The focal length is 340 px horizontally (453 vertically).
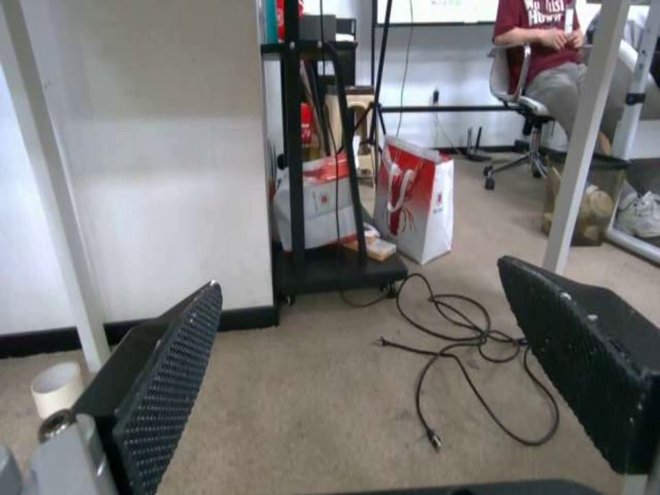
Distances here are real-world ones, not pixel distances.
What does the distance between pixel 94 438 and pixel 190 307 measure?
0.038m

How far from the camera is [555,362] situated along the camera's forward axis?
0.089 metres

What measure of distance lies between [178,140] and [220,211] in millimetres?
153

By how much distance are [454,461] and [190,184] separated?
0.717 m

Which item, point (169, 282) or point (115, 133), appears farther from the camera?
point (169, 282)

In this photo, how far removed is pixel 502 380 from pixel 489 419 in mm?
117

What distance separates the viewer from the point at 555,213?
0.924 m

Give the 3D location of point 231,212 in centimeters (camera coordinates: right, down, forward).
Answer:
(-24.8, -6.9, 82.8)

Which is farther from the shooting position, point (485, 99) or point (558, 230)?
point (485, 99)

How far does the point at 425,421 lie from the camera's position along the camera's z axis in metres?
0.677

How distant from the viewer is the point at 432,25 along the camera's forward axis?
249.9cm

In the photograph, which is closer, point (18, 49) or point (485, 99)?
point (18, 49)

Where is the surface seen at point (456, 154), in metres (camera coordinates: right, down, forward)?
(1.139, -0.652, 3.027)

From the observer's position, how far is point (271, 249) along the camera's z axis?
0.890 meters

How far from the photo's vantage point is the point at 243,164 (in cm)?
80.1

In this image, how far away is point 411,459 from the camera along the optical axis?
607 millimetres

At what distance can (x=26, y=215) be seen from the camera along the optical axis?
74.3 centimetres

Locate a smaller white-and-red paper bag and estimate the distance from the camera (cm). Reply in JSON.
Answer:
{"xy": [420, 200], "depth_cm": 120.1}
